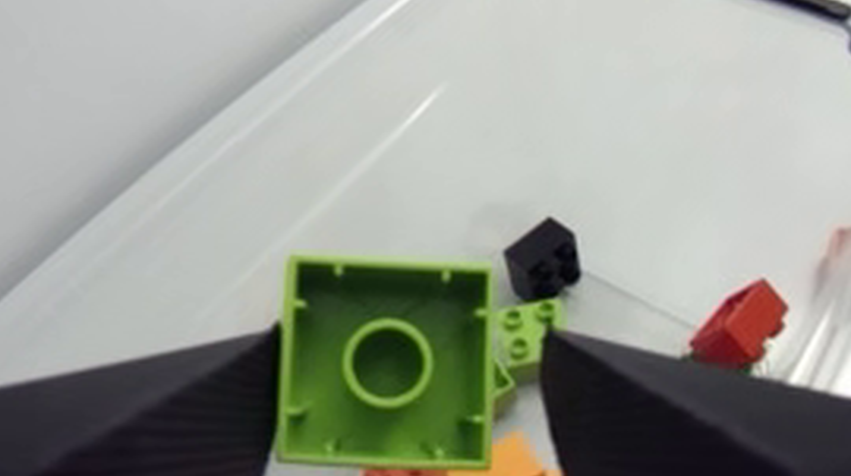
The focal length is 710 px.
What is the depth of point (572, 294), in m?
0.353
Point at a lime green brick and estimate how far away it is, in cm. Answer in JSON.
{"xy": [386, 360], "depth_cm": 11.3}
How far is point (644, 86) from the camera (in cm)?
26.8
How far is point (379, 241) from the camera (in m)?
0.279
